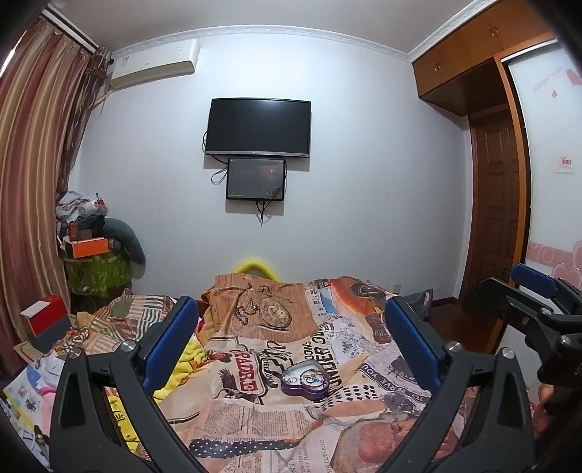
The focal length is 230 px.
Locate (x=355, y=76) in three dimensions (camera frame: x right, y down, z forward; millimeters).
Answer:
(548, -1365, 1497)

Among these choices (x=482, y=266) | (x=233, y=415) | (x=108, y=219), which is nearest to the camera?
(x=233, y=415)

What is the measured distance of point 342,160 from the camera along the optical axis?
62.79 inches

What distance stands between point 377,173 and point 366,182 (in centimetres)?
13.7

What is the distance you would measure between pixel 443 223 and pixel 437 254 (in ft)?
1.011

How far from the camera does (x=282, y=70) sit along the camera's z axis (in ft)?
4.703

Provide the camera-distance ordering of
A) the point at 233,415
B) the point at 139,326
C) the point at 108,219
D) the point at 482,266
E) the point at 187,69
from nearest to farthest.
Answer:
the point at 233,415, the point at 139,326, the point at 108,219, the point at 187,69, the point at 482,266

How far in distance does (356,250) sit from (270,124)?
3.736 ft

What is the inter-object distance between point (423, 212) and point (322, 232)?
969 mm

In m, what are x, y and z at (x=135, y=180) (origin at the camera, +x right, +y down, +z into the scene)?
(-1.230, -0.440, 1.427)

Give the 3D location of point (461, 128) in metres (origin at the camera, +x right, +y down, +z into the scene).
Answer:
(1.826, -1.155, 1.674)

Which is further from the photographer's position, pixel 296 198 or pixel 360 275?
pixel 360 275

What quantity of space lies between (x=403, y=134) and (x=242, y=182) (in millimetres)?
1413

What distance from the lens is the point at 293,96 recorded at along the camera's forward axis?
1481 millimetres

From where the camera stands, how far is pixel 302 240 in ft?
5.416

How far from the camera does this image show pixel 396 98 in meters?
1.562

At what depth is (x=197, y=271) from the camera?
1.592 metres

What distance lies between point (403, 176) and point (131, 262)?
2376 mm

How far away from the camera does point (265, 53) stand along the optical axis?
1.388 metres

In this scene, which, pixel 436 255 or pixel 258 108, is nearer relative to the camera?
pixel 258 108

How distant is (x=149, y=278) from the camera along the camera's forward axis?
61.04 inches

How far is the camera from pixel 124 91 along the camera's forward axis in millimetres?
1276

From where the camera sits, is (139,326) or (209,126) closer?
(139,326)
